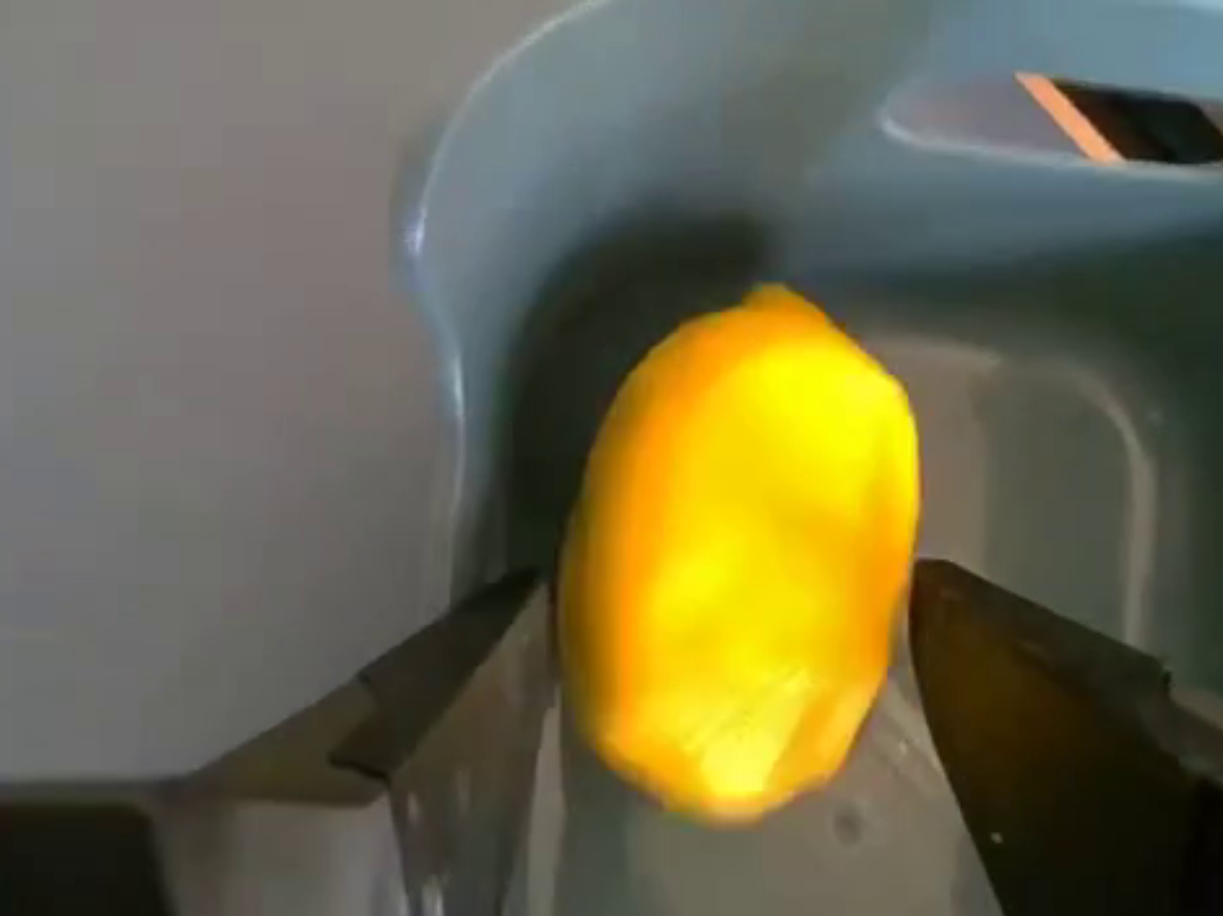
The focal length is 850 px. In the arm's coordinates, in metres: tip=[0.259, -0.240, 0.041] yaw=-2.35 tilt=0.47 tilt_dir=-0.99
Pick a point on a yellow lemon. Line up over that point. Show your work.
Yellow lemon: pixel (742, 545)
Going straight down, the gripper lands at: (708, 617)
Offset right in the image: about 0.004 m
Offset up in the image: about 0.010 m
Image right, in the arm's axes = (cos(yaw), sin(yaw)) = (cos(-2.35), sin(-2.35)) = (-0.703, -0.711)
Image up, in the arm's axes = (-sin(yaw), cos(yaw)) = (0.711, -0.703)
Move = offset right * image right + offset up * image up = 0.004 * (-0.703, -0.711) + 0.010 * (0.711, -0.703) = (0.004, -0.010) m
New position = tip + move = (0.259, -0.240) + (0.004, -0.010) = (0.263, -0.250) m
Length of the move = sqrt(0.004^2 + (-0.010)^2) = 0.011 m
Lined up before the move (within 0.02 m)? 0.011 < 0.02, so yes
